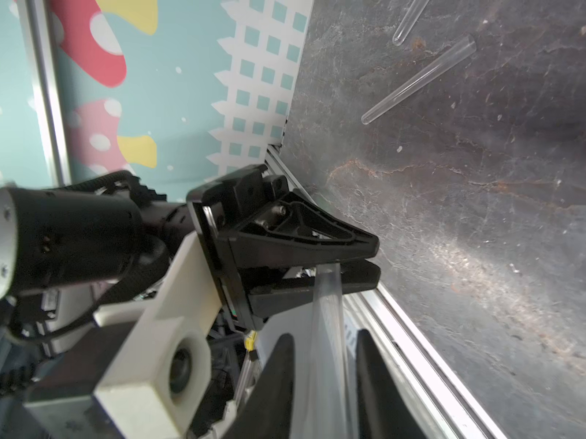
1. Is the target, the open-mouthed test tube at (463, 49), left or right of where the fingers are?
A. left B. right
B
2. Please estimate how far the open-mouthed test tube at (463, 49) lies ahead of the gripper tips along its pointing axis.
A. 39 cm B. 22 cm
B
